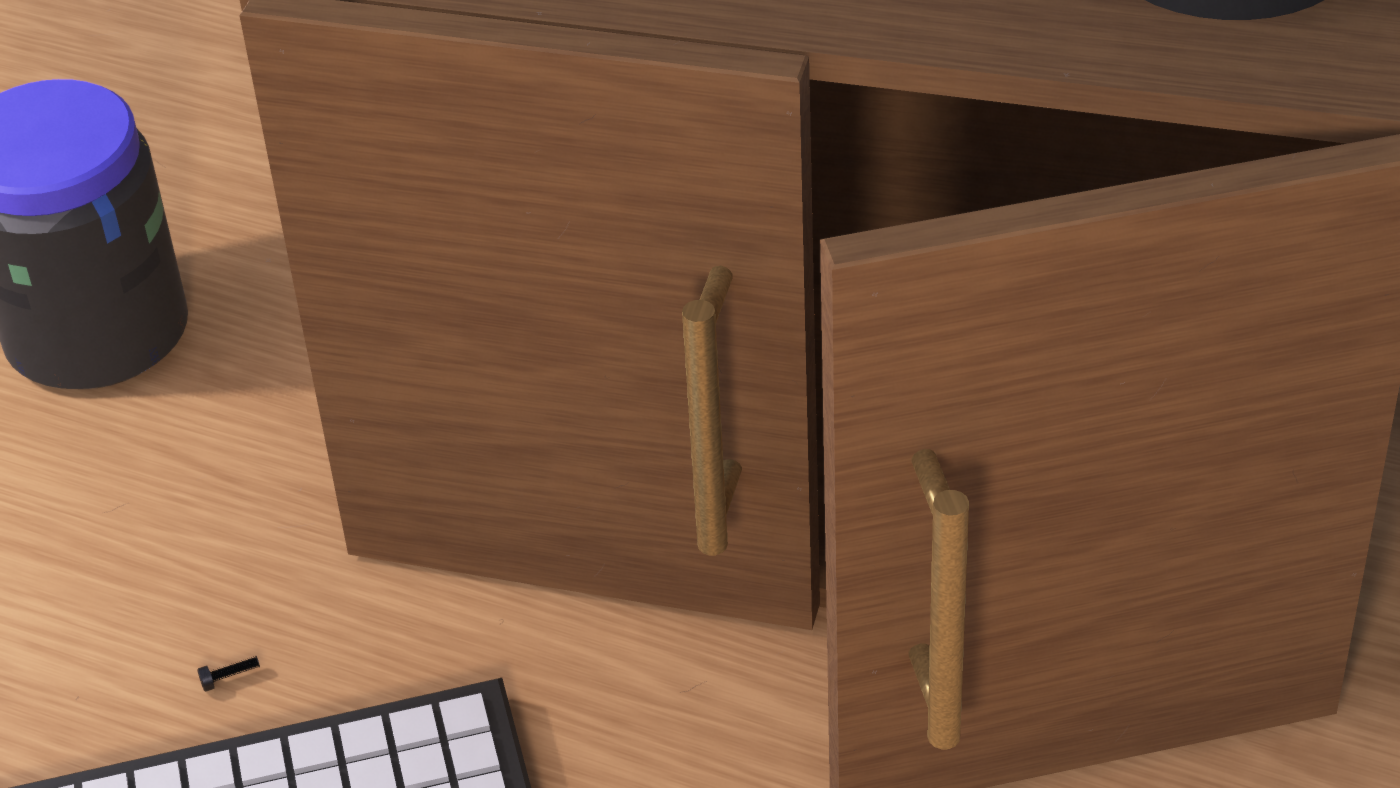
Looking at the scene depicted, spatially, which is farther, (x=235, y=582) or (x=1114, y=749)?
(x=235, y=582)

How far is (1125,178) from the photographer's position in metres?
1.080

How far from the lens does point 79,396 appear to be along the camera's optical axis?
1.149 metres

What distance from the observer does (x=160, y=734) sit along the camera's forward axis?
1013mm

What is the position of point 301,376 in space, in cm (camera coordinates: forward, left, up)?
(115.1, 17.2, 0.8)

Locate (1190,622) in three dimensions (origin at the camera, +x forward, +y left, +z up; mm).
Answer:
(934, -172, -80)

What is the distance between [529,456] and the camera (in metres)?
1.003

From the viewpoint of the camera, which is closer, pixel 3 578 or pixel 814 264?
pixel 3 578

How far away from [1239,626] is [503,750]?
10.64 inches

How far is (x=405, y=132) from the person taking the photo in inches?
35.60

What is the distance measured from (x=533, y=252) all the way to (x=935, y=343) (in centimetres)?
17.7

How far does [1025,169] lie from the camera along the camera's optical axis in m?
1.090

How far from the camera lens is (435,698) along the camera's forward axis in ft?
3.284

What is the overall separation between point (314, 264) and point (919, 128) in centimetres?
26.9

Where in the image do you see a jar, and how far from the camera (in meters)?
[82,240], 1.090 meters

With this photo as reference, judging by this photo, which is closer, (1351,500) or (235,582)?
(1351,500)

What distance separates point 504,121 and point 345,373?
0.496ft

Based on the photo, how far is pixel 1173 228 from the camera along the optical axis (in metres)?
0.801
